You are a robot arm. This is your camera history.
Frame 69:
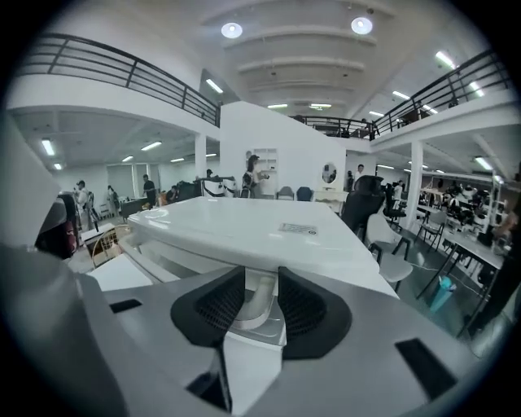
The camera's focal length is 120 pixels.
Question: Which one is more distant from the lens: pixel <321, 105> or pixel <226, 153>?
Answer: Pixel <321, 105>.

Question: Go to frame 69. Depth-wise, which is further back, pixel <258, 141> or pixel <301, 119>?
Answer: Pixel <301, 119>.

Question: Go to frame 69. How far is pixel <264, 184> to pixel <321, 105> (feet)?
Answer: 16.6 feet.

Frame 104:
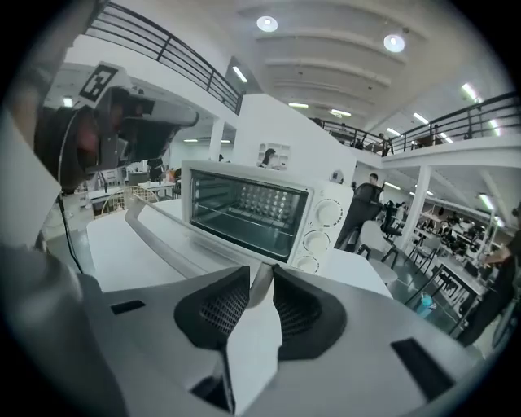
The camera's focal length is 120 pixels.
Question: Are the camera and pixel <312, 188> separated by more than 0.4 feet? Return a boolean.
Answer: True

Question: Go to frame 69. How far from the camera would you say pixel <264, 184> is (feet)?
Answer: 11.6 feet.

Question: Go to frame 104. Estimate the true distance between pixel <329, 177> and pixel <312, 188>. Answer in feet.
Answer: 12.5 feet.

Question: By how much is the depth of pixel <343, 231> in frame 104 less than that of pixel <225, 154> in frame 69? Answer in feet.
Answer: 7.8 feet.

